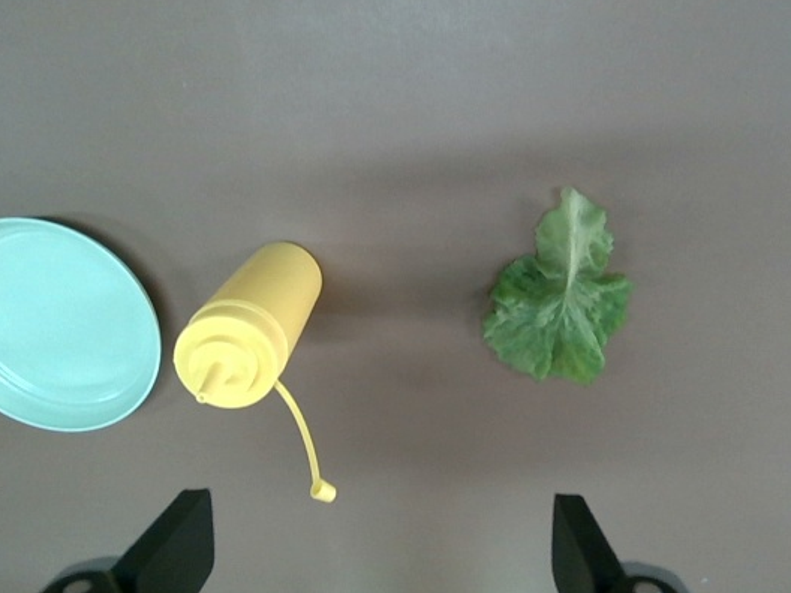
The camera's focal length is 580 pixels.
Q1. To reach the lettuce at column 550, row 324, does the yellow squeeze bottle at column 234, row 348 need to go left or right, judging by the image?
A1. Right

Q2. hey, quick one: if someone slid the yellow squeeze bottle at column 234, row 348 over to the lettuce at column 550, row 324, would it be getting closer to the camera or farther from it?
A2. Farther

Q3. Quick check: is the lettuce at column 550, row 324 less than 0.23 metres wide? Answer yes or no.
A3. Yes

